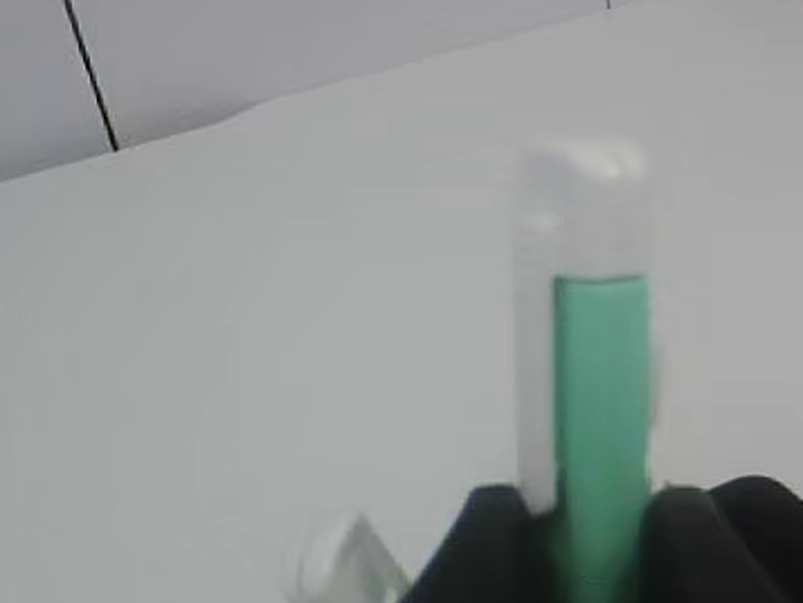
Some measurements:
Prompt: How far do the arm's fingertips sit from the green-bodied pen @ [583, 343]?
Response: Distance is 2.9 cm.

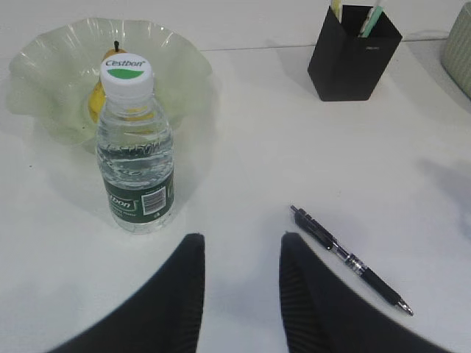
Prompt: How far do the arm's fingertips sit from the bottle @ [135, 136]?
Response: Distance is 15.9 cm.

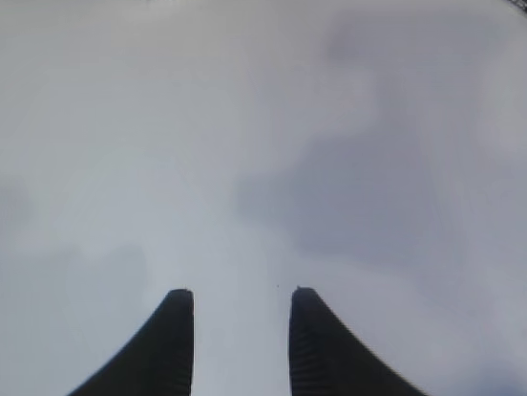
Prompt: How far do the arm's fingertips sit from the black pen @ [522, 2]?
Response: Distance is 26.2 cm.

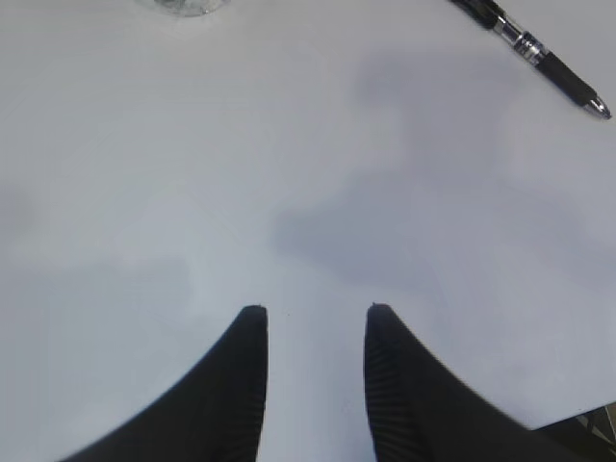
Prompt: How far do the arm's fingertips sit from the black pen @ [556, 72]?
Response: Distance is 25.3 cm.

